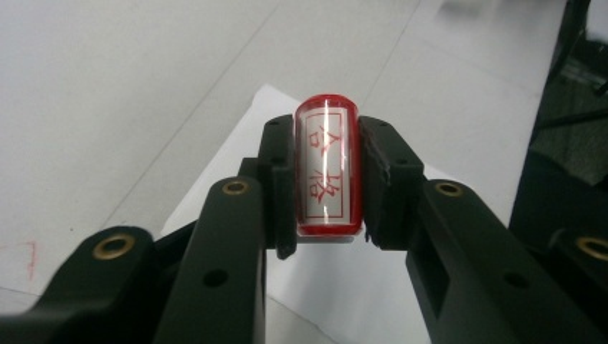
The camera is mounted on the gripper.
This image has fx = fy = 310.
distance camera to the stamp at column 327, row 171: 4.0 inches.
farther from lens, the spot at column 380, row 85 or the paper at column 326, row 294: The spot at column 380, row 85.
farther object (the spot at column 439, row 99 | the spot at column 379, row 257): The spot at column 439, row 99.
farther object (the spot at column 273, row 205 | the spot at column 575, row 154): The spot at column 575, row 154.
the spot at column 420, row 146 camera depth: 7.7 inches.
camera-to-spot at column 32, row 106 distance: 7.5 inches.
